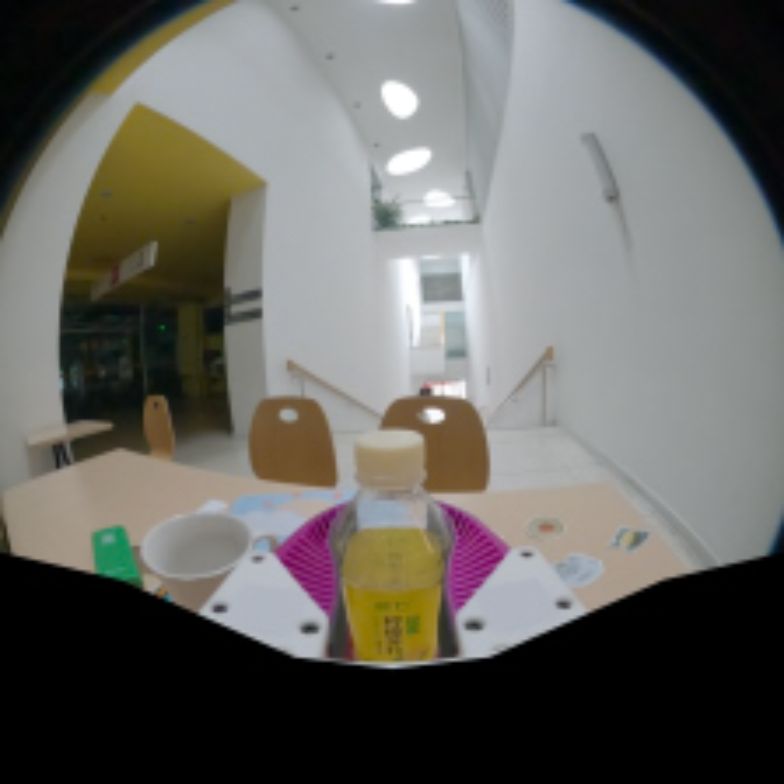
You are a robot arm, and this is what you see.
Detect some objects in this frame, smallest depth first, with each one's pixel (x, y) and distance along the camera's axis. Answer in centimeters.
- sticker: [579, 568], 21.9 cm
- sticker: [628, 540], 23.2 cm
- sticker: [540, 526], 31.2 cm
- sticker: [278, 526], 34.7 cm
- sticker: [257, 502], 41.3 cm
- wooden chair: [453, 432], 93.0 cm
- wooden chair: [288, 435], 105.6 cm
- wooden chair: [159, 432], 150.0 cm
- green plant: [386, 215], 631.8 cm

